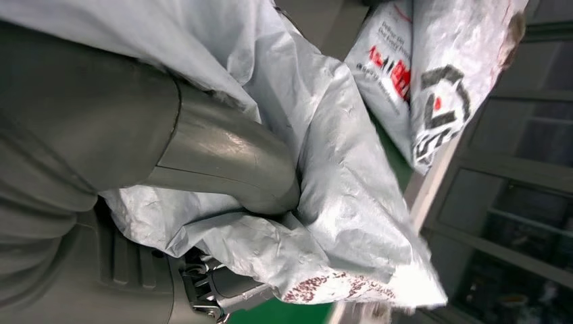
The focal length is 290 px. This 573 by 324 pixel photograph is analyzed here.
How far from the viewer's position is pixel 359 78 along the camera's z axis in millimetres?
409

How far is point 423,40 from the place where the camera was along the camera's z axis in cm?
40.6

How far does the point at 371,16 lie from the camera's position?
0.396 meters

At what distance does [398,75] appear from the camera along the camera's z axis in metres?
0.424

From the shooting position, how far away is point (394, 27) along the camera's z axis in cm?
40.5

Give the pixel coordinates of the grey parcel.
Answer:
(338, 175)
